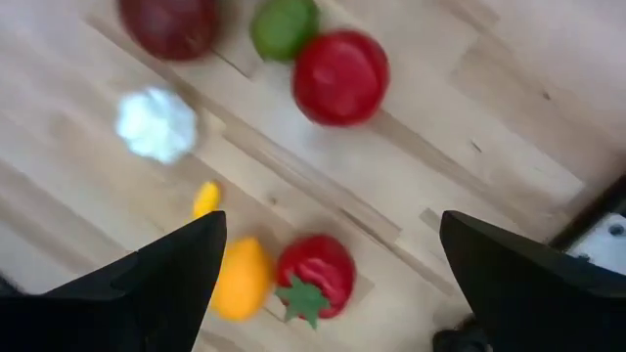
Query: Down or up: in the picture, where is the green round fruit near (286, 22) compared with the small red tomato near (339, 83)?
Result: up
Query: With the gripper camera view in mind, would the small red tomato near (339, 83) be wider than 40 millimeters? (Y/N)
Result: Y
